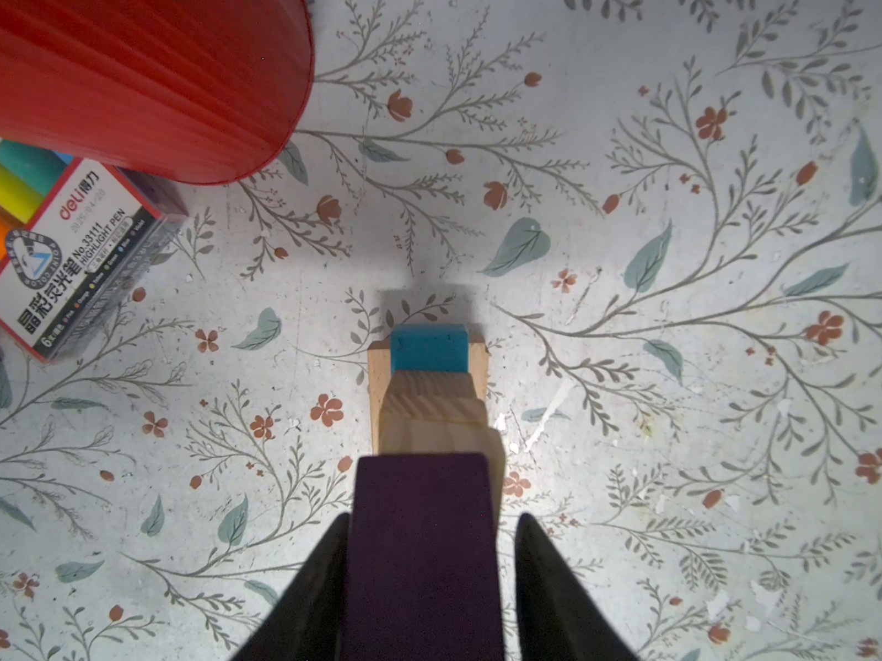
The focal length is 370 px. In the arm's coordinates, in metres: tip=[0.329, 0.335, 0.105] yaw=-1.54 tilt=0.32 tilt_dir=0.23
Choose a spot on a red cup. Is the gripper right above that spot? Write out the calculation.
Red cup: at (114, 86)
Where the gripper would land: (431, 534)
Offset right in the picture ≈ -0.079 m
Offset up in the picture ≈ 0.104 m
Picture right, in the arm's axes = (cos(yaw), sin(yaw)) = (cos(-1.54), sin(-1.54)) = (0.031, -1.000)
Picture up, in the arm's axes = (-sin(yaw), cos(yaw)) = (1.000, 0.031)
Move = offset right × picture right + offset up × picture up = -0.079 × (0.031, -1.000) + 0.104 × (1.000, 0.031) = (0.102, 0.082) m
New position = tip + move = (0.329, 0.335) + (0.102, 0.082) = (0.431, 0.417) m
Length of the move = √(0.102² + 0.082²) = 0.131 m
Lined up (within 0.02 m)? 0.131 ≥ 0.02, so no
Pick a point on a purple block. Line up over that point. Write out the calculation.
Purple block: at (424, 544)
Where the gripper would land: (431, 534)
Offset right in the picture ≈ -0.001 m
Offset up in the picture ≈ 0.013 m (measured parallel to the ground, though from here the point appears below the landing spot)
Picture right, in the arm's axes = (cos(yaw), sin(yaw)) = (cos(-1.54), sin(-1.54)) = (0.031, -1.000)
Picture up, in the arm's axes = (-sin(yaw), cos(yaw)) = (1.000, 0.031)
Move = offset right × picture right + offset up × picture up = -0.001 × (0.031, -1.000) + 0.013 × (1.000, 0.031) = (0.013, 0.001) m
New position = tip + move = (0.329, 0.335) + (0.013, 0.001) = (0.342, 0.336) m
Length of the move = √(0.013² + 0.001²) = 0.013 m
Lined up to begin with (within 0.02 m)? 0.013 < 0.02, so yes
